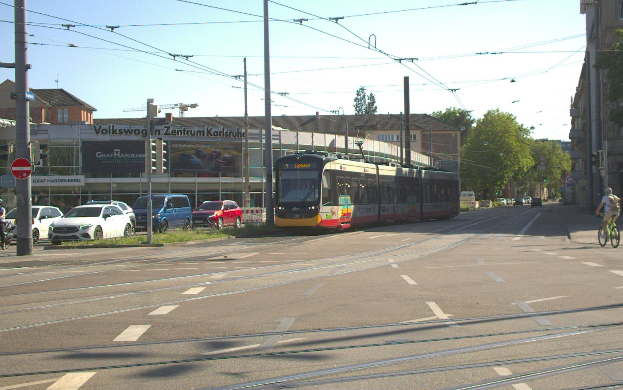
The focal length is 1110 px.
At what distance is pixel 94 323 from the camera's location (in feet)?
43.6

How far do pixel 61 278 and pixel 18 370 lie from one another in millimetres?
11907

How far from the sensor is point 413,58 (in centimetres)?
3240

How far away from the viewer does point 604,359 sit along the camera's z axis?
10.1 m

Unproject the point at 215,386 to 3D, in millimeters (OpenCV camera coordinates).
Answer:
(-746, 1542, 8844)

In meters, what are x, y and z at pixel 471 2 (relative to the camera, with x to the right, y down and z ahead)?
(3.56, -4.10, 24.42)

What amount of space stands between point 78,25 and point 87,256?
19.4 feet

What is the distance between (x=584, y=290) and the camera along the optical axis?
17.0 m

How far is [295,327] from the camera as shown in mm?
12792

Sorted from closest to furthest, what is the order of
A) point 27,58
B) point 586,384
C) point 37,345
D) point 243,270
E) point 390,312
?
point 586,384 < point 37,345 < point 390,312 < point 243,270 < point 27,58

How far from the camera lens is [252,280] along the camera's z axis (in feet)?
65.8

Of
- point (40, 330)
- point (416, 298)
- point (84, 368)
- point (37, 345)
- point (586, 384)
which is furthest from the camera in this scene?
point (416, 298)

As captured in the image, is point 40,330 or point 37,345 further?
point 40,330

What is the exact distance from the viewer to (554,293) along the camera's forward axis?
650 inches

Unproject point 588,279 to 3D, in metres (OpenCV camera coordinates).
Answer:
(4.71, 1.48, 18.75)

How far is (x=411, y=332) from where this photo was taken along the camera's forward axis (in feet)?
39.8

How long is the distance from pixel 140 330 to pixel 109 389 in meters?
3.88

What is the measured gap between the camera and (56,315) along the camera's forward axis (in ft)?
47.4

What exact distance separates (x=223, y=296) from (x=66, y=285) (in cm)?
403

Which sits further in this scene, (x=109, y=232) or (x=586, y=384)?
(x=109, y=232)

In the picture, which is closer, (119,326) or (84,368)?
(84,368)

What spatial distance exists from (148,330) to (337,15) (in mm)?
13947

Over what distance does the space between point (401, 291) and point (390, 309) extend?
7.64ft
